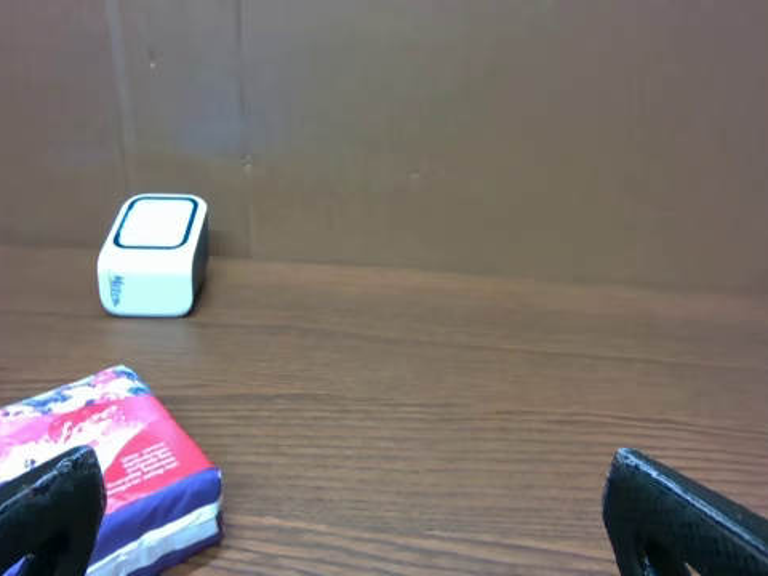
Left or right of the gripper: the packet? Left
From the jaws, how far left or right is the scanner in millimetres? 191mm left
